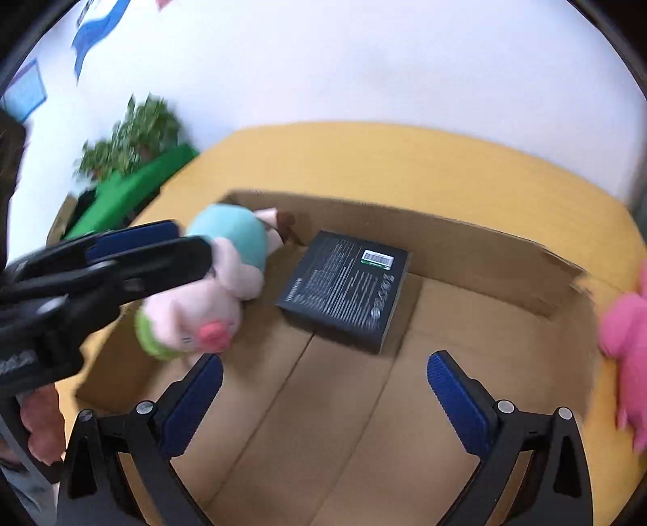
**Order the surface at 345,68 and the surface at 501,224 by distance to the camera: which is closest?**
surface at 501,224

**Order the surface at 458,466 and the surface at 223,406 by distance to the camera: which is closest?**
surface at 458,466

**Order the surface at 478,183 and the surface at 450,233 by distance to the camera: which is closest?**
surface at 450,233

